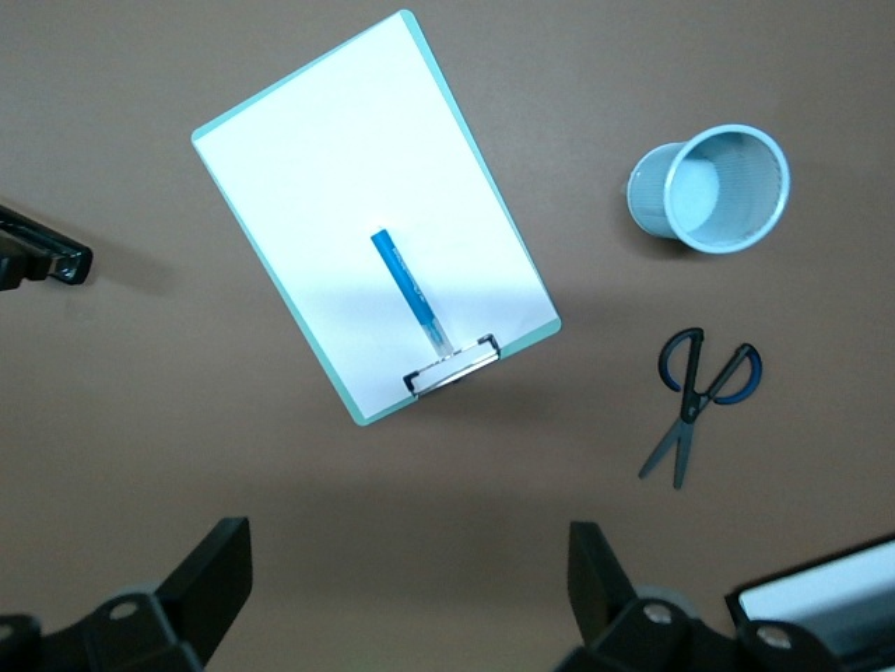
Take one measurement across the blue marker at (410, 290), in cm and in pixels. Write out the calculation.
Actual span ≈ 13.0 cm
Endpoints: (377, 233), (448, 356)
Apparent span = √((448 − 377)² + (356 − 233)²) = 142 px
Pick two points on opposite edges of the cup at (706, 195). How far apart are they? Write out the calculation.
Actual span ≈ 11.8 cm
Endpoints: (636, 220), (788, 167)
Apparent span = √((788 − 636)² + (220 − 167)²) = 161 px
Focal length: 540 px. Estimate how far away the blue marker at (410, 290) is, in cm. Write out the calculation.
Depth = focal length × actual span ÷ apparent span = 540 × 13.0 ÷ 142 = 49.4 cm
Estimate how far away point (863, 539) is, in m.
0.551
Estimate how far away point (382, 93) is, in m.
0.467
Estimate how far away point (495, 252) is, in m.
0.495
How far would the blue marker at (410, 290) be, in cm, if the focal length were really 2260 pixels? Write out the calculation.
Depth = focal length × actual span ÷ apparent span = 2260 × 13.0 ÷ 142 = 206.9 cm
